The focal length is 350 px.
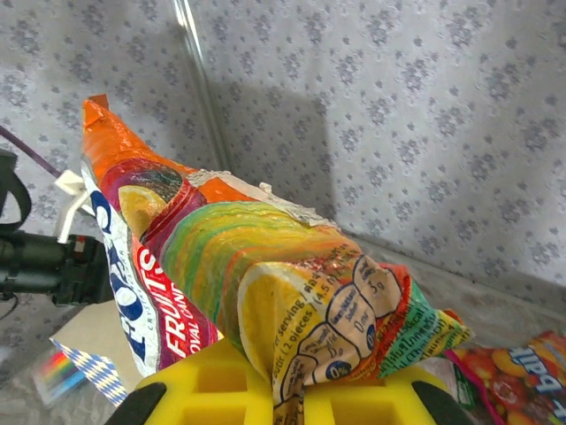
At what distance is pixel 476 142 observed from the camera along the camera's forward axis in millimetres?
515

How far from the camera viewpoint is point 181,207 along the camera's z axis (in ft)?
0.281

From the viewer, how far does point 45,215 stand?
2.085 ft

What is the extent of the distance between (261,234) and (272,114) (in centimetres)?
70.8

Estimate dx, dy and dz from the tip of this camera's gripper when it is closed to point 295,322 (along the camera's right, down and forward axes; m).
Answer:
(0.001, -0.017, -0.034)

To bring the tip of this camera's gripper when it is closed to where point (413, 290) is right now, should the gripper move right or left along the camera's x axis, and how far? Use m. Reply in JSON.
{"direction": "right", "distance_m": 0.024}

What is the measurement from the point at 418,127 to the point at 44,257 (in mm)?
534

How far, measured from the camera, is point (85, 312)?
0.349 m

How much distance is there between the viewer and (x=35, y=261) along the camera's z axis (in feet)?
1.026

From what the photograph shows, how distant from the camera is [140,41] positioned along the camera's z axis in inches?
26.71

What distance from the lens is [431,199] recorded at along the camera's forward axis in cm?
61.9

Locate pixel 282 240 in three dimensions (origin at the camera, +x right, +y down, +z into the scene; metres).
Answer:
(0.000, 0.006, 0.072)

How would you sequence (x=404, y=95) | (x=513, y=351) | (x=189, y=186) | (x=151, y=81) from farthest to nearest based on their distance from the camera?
(x=151, y=81)
(x=404, y=95)
(x=513, y=351)
(x=189, y=186)

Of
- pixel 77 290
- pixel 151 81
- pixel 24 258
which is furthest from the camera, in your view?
pixel 151 81

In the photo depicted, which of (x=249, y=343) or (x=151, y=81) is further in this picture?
(x=151, y=81)

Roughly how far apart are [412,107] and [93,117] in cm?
52.2

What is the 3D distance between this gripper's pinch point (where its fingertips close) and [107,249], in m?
0.077

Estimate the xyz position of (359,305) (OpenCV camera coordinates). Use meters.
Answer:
(0.013, 0.016, 0.062)

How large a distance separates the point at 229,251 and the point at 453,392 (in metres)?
0.540

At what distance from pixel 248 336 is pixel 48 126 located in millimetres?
693

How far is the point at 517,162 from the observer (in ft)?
1.622

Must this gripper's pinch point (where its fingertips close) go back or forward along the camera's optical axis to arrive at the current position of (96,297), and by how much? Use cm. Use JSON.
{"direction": "forward", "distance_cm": 25.2}

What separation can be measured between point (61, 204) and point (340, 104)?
21.96 inches

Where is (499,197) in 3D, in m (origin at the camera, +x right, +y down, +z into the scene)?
(0.339, -0.024, 0.540)

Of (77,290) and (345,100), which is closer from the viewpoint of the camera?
(77,290)

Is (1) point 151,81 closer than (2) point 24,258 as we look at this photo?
No

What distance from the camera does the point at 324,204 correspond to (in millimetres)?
806
